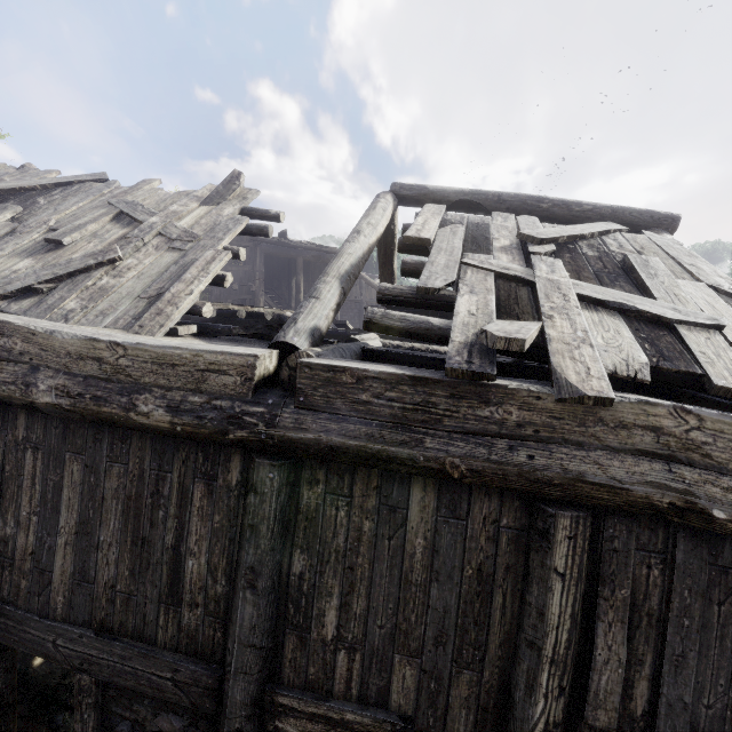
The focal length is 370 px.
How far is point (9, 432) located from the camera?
12.2ft

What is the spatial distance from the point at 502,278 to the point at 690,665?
11.8 feet

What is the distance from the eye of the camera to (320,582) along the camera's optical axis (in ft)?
10.3

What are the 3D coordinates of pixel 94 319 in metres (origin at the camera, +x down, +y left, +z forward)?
(-0.60, 3.52, 4.75)

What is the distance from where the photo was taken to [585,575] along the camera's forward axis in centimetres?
274

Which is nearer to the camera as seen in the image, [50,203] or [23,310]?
[23,310]

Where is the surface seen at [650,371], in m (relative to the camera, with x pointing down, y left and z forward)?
(0.04, -2.35, 3.02)

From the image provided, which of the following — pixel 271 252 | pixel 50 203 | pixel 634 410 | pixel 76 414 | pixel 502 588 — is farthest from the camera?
pixel 271 252

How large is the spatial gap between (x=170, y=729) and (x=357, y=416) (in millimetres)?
3494

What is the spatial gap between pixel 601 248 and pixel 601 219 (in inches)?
69.0

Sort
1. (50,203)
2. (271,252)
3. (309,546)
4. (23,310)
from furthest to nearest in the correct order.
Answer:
(271,252) → (50,203) → (23,310) → (309,546)

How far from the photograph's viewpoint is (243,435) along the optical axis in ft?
10.3

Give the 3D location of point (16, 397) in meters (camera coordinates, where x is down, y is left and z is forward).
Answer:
(0.31, 3.39, 3.55)

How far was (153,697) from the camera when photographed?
11.3 ft

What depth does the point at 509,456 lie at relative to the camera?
274 centimetres

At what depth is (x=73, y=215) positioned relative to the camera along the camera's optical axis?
673cm

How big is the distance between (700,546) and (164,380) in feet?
14.6

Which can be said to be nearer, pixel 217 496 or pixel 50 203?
pixel 217 496

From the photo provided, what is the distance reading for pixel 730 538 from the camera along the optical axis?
2.58 meters

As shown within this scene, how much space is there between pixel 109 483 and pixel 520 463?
12.3 feet

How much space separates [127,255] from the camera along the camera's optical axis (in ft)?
18.8

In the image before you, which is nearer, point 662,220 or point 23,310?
point 23,310

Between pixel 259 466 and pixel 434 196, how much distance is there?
621 cm
